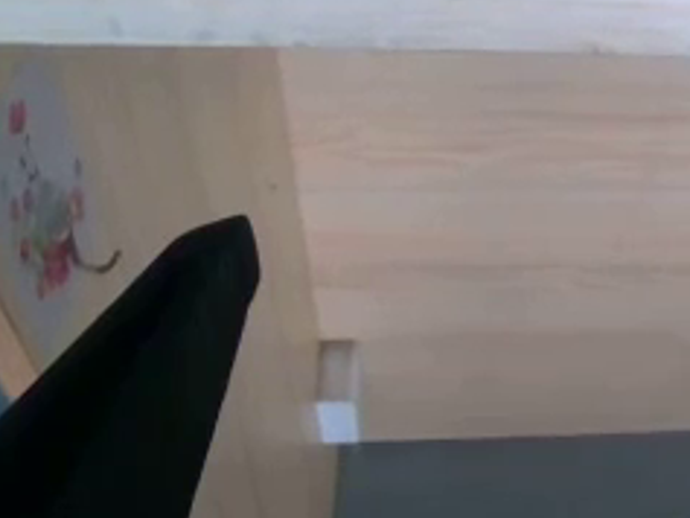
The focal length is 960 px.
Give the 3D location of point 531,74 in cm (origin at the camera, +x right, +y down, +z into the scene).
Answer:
(15.5, -15.2, 79.5)

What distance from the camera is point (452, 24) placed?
0.492 feet

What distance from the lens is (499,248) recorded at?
0.936 meters

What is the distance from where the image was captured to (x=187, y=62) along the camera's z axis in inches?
20.87

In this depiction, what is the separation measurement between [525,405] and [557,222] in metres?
0.304

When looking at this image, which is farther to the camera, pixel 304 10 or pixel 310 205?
pixel 310 205

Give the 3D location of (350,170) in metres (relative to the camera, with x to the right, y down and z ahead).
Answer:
(0.009, -0.075, 0.868)

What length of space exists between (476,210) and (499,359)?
23.4cm

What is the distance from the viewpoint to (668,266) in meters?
0.950

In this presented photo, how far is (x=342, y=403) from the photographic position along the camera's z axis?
98.3cm

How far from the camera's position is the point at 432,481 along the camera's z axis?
115.9 centimetres

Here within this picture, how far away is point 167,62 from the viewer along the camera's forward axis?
1.618ft

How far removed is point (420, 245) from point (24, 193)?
0.627m

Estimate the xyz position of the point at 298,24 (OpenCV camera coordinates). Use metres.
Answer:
(-0.006, -0.035, 0.153)

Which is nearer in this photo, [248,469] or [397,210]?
[248,469]

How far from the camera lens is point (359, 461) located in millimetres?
1188

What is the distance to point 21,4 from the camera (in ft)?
0.503

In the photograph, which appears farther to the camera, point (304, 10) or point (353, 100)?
point (353, 100)

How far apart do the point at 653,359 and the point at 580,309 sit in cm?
13.5

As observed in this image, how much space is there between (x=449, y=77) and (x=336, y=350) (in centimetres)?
35.0

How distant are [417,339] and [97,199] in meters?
0.675

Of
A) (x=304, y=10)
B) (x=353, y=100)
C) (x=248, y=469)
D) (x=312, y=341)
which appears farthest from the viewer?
(x=312, y=341)

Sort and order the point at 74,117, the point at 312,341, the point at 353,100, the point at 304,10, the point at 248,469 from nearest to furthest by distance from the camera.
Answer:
1. the point at 304,10
2. the point at 74,117
3. the point at 248,469
4. the point at 353,100
5. the point at 312,341
